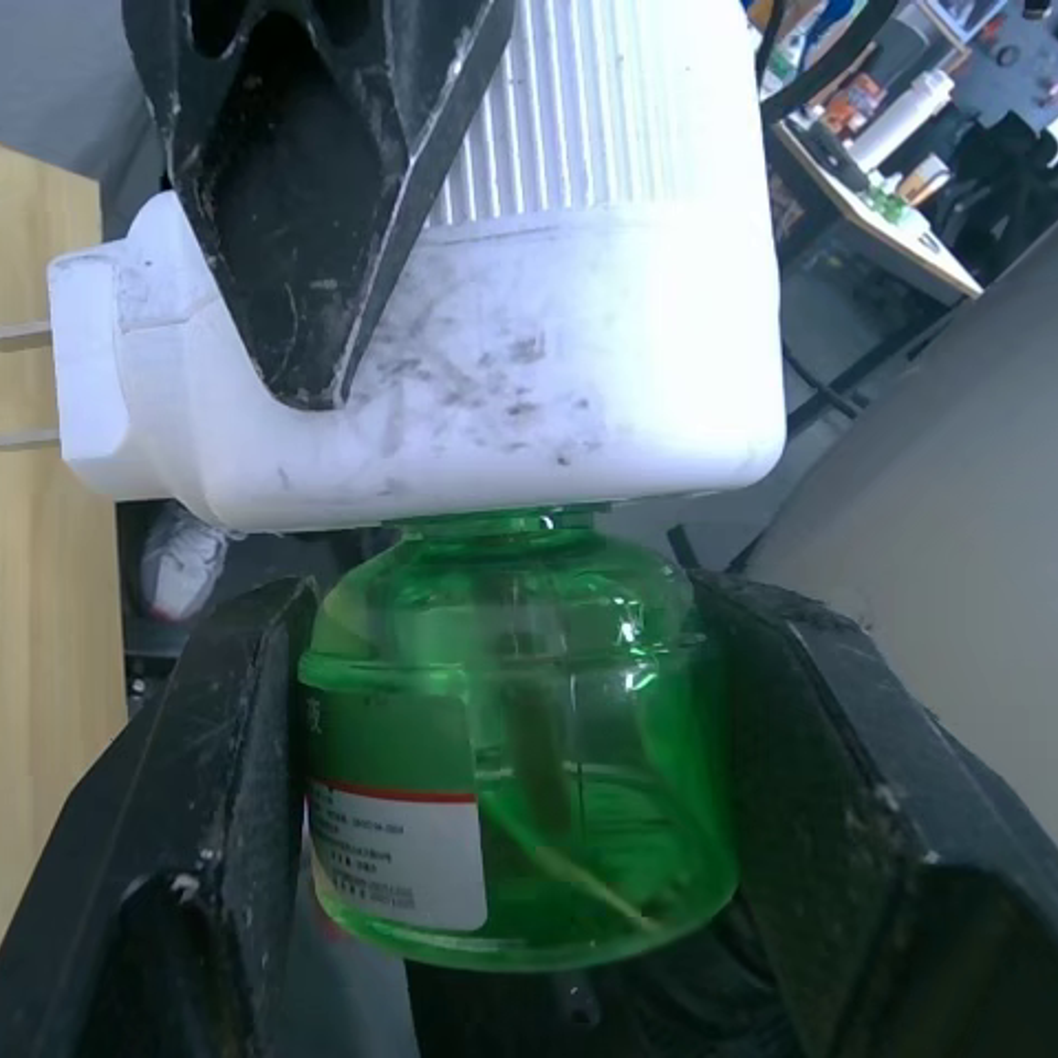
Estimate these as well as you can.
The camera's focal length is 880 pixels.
Operator: Width across the green liquid bottle at x=508, y=759, please. [centimeters] Digits only.
Robot: 3.6
